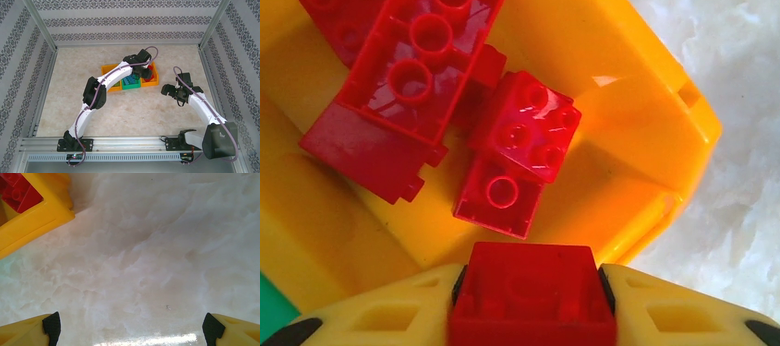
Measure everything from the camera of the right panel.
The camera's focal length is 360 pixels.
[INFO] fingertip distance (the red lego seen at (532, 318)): 0.9 in.
